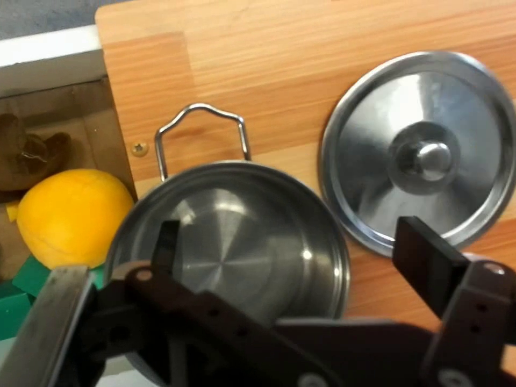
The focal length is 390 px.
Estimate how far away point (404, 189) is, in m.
0.206
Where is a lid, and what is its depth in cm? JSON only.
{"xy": [420, 160], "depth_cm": 20.4}
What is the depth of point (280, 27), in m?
0.189
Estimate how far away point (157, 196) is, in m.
0.159
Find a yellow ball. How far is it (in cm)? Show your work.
Pixel: (73, 207)
Edges: (45, 265), (93, 169)
Size in pixels = √((93 − 45)² + (265 − 169)²) = 107 px
Real size ≈ 6.3 cm
Distance = focal length × real size ÷ size in pixels = 390 × 6.3 ÷ 107 = 23.0 cm
